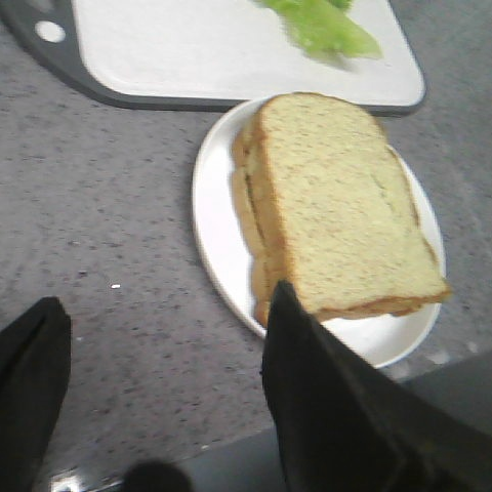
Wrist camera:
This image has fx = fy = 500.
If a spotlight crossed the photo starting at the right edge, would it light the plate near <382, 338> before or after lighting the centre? Before.
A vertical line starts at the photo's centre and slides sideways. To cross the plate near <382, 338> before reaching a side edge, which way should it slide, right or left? Right.
